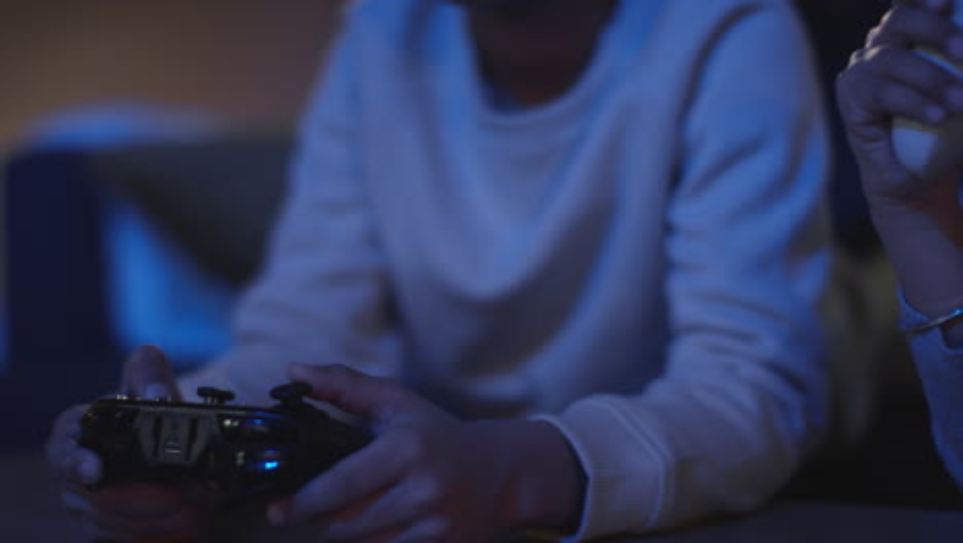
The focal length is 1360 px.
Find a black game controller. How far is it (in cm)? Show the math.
Position in the image: (219, 441)
Edges: (81, 439), (367, 443)
Size in pixels = sqrt((367 - 81)^2 + (443 - 439)^2) = 286 px
Actual size: about 14.0 cm
Distance = focal length * actual size / size in pixels = 1360 * 14.0 / 286 = 66.6 cm
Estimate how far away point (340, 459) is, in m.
0.684
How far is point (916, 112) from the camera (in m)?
0.721
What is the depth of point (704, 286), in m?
0.924
